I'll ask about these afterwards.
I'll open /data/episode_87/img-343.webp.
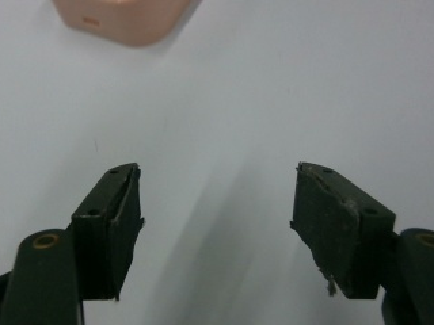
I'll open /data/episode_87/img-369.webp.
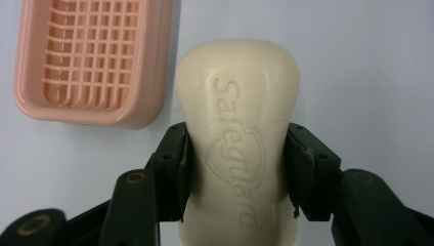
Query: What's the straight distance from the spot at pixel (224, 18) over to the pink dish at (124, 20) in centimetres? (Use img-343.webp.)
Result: 6.2
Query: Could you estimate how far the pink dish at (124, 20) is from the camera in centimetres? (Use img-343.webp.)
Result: 16.8
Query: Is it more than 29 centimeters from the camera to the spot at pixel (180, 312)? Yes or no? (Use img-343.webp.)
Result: No
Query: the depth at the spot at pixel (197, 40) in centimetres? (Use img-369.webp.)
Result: 16.2
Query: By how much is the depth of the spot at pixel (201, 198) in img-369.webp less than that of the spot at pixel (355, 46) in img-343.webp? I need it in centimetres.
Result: 8.9
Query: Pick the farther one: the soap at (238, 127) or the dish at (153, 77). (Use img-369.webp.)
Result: dish
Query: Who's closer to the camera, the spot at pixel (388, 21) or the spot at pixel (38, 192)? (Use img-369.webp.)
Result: spot at pixel (388, 21)
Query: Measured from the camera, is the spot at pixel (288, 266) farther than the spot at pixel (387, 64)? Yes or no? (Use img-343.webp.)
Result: No
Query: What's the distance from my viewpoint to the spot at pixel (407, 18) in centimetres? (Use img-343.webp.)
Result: 17.6
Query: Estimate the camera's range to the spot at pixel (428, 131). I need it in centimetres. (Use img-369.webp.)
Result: 14.2
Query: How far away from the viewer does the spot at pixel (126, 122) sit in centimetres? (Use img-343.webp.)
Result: 16.2
